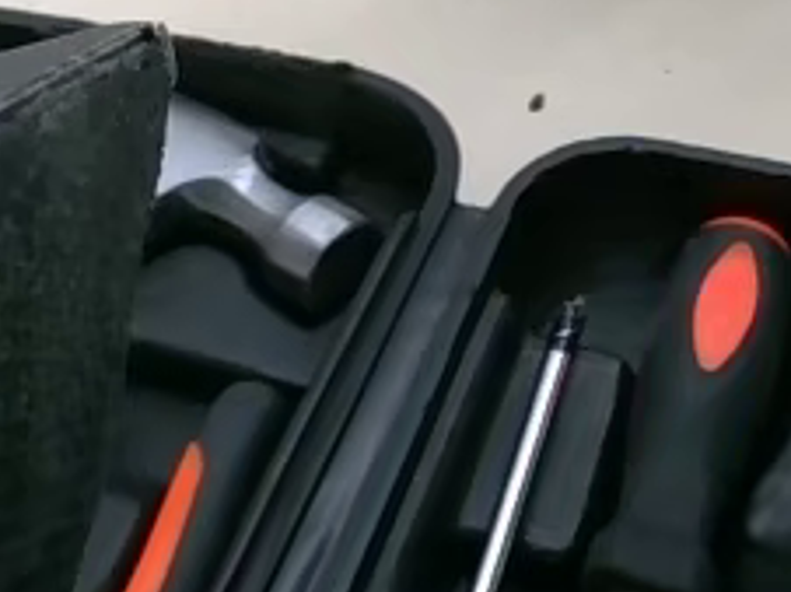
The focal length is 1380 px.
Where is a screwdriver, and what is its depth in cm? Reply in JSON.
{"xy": [722, 320], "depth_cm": 25.4}
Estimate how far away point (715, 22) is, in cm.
35.1
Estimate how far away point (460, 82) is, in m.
0.330
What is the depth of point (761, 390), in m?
0.247
